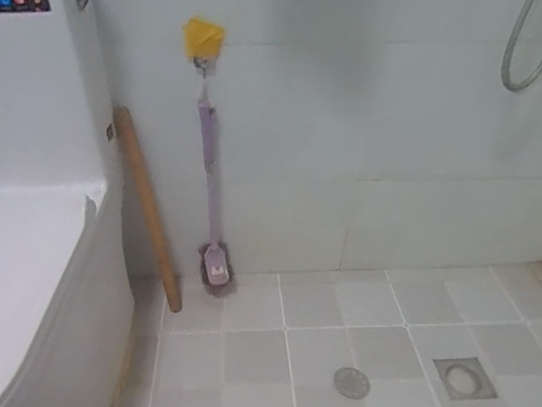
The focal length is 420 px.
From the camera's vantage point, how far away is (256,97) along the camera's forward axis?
874mm

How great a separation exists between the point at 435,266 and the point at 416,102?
1.488 ft

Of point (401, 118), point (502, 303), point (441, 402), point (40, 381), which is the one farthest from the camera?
point (502, 303)

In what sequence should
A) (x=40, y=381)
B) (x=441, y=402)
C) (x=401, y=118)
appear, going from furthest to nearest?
(x=401, y=118)
(x=441, y=402)
(x=40, y=381)

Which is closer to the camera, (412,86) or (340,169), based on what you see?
(412,86)

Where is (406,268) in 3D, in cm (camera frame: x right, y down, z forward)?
(36.6, 17.9, 114.5)

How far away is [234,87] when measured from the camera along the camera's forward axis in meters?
0.845

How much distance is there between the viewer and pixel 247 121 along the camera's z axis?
0.893 meters

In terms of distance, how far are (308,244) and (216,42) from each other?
21.15 inches

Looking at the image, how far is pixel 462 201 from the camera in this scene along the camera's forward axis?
1056mm

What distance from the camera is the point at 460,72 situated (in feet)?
2.943

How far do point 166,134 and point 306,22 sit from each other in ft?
1.110

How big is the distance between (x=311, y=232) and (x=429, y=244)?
312 mm

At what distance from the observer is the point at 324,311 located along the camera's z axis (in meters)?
1.028

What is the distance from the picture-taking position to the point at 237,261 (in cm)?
107.9

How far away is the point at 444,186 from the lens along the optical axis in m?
1.029

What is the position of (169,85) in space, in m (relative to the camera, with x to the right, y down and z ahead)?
(-0.198, -0.224, 0.839)

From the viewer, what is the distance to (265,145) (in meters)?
0.937

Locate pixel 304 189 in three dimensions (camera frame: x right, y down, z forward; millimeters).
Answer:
(78, -29, 1019)

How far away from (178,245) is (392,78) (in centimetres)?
58.7

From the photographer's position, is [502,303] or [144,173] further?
[502,303]

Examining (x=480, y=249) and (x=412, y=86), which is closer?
(x=412, y=86)

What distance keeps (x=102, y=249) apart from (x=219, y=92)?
38.6cm
